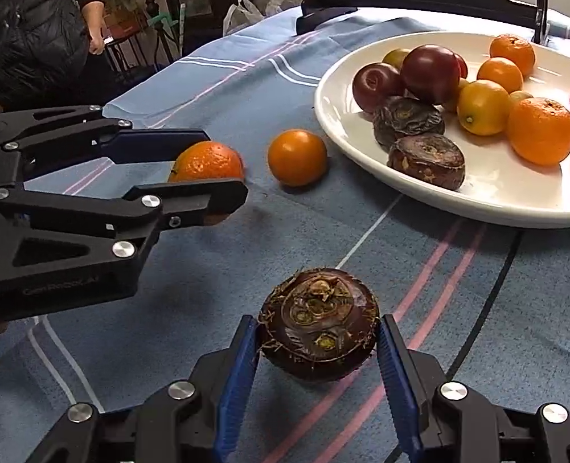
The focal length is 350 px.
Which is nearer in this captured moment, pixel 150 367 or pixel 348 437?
pixel 348 437

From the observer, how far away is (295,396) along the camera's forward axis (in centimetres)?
12.8

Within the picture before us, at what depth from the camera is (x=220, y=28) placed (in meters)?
1.43

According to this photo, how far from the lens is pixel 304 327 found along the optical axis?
0.11 metres

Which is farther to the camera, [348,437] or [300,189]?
[300,189]

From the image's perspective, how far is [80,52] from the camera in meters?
0.83

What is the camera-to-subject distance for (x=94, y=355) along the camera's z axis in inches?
6.37

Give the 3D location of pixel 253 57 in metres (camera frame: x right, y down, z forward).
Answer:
(-0.045, -0.225, 0.415)

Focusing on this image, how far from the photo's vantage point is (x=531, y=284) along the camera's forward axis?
0.13 m

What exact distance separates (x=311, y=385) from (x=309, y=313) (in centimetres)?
3.9

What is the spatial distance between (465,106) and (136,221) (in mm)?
193

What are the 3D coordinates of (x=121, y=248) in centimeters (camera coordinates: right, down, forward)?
(-5.2, 0.5, 10.2)

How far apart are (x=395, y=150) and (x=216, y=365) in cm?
13.4

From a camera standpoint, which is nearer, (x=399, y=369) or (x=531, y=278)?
(x=399, y=369)

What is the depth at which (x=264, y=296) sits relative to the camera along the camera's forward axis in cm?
16.6

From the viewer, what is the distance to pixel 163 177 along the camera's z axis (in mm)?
261

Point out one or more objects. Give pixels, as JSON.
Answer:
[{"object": "black jacket", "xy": [32, 2]}, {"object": "dark brown water chestnut", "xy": [320, 324]}]

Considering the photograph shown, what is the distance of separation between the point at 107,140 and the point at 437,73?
19.1 centimetres
